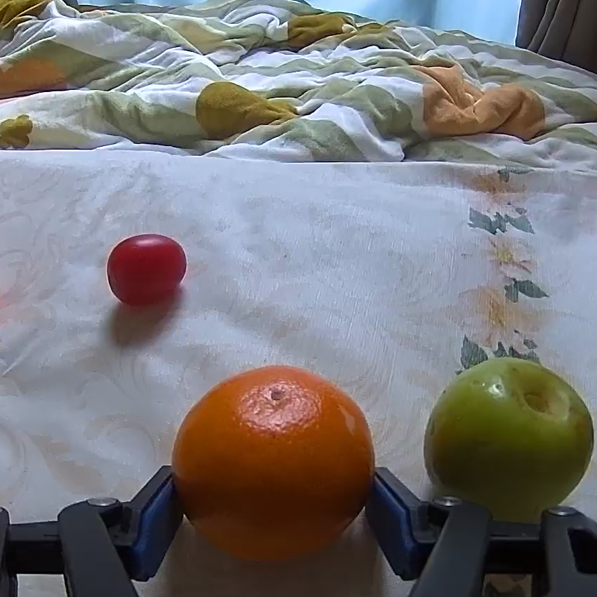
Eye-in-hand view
**Which way, right or left in the camera view, would the green apple at (509,437) need to slide to close the horizontal gap with the red tomato at (146,269)?**
left

**To reach the green apple at (509,437) from the image centre, should the gripper move towards or away from the image's left edge?**
away from

**Sharing only one half of the picture, left or right, which half would mostly leave out the red tomato at (146,269)?**
right

